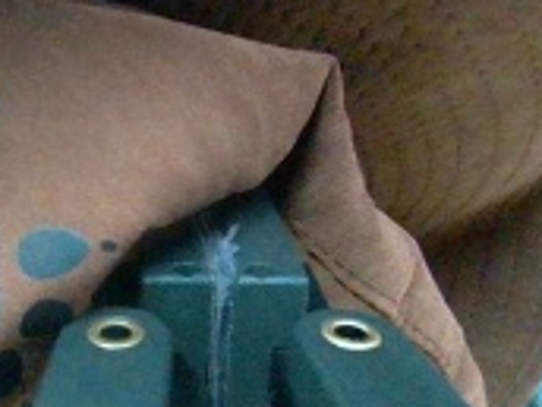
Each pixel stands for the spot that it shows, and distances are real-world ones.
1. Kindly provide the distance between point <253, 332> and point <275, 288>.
The distance is about 6 millimetres.
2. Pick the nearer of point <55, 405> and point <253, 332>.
That's point <55, 405>.
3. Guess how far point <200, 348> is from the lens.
Depth: 87 millimetres.
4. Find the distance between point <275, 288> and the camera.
Point <275, 288> sits about 87 millimetres away.
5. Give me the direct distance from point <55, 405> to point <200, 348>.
Estimated: 26 millimetres.
